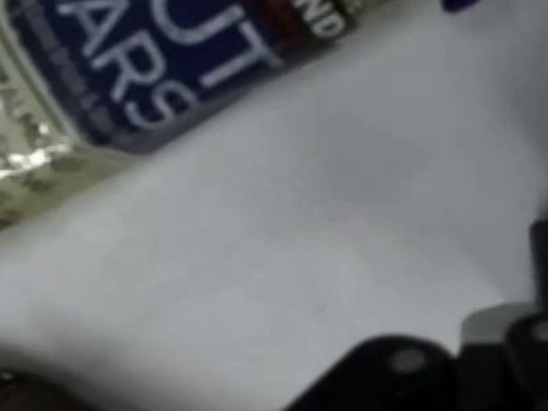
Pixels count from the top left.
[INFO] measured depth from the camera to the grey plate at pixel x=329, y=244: 17.6 cm
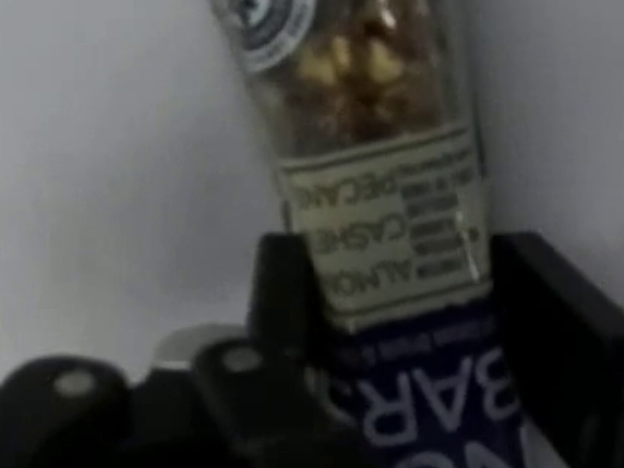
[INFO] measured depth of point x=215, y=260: 17.2 cm
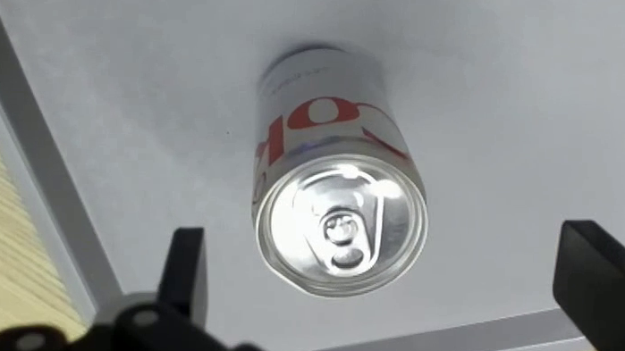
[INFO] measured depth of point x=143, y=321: 10.9 cm
